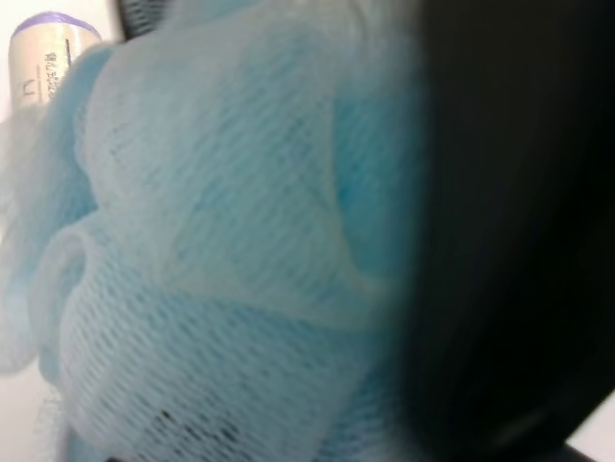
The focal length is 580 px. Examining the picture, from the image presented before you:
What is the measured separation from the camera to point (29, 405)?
0.37m

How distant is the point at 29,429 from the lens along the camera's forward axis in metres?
0.36

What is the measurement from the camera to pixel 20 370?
37.6cm

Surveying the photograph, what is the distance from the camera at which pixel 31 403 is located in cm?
36.9
